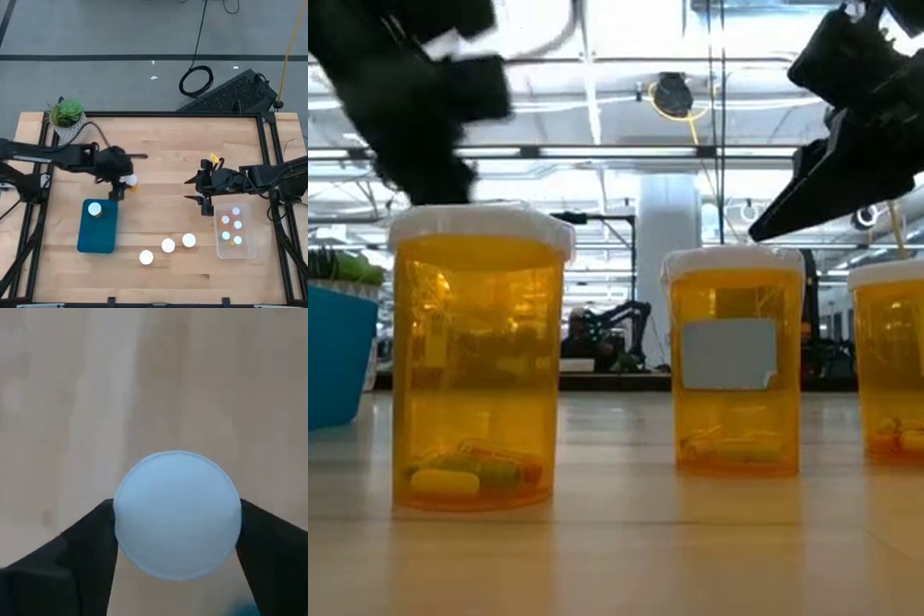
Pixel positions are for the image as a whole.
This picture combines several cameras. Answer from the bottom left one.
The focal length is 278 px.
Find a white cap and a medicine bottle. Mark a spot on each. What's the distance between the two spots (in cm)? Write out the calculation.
White cap: pixel (132, 532), depth ~ 9.5 cm
Medicine bottle: pixel (175, 513), depth ~ 9.5 cm
Offset in the image plane ~ 1.6 cm
Depth offset = 9.5 - 9.5 = 0.0 cm
Distance = sqrt(offset in the image plane**2 + depth offset**2) = sqrt(1.6**2 + 0.0**2) = 1.6 cm
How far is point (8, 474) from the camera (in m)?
0.219
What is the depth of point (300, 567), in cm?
6.4
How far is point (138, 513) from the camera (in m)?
0.095
